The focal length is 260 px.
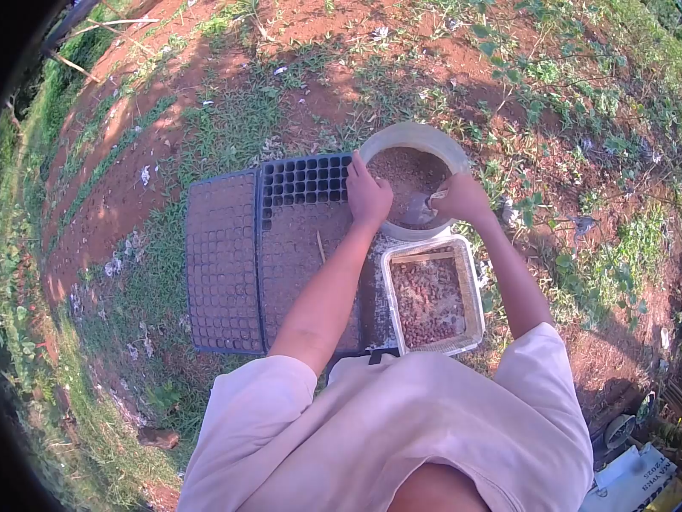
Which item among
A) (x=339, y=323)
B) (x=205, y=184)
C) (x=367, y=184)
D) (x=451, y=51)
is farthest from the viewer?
(x=451, y=51)

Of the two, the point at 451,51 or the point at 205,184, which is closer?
the point at 205,184

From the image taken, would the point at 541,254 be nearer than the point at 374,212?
No

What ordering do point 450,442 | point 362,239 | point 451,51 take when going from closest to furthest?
1. point 450,442
2. point 362,239
3. point 451,51

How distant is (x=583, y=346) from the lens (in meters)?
1.161

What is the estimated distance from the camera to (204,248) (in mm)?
717

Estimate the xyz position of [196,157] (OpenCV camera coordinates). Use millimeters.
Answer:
(-1013, -662, 1512)

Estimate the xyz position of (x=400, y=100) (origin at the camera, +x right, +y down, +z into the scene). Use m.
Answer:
(0.334, -0.939, 1.350)

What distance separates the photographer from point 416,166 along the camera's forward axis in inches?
25.33

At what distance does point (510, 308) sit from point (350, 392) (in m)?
0.258

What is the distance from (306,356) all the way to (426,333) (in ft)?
1.536

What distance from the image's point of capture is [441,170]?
1.981 ft

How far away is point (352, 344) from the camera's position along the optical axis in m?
0.644

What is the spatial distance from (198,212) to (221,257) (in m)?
0.168

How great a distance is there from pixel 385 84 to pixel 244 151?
981 mm

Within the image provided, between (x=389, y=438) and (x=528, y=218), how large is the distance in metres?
0.747

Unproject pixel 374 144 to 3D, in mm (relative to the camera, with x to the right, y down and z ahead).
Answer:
(67, -243, 532)

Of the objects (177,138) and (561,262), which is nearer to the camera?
(561,262)

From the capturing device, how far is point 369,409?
10.22 inches

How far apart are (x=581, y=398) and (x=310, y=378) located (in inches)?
85.92

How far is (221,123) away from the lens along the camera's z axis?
1.551 meters

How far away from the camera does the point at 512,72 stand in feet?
1.422

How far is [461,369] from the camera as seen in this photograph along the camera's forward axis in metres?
0.326
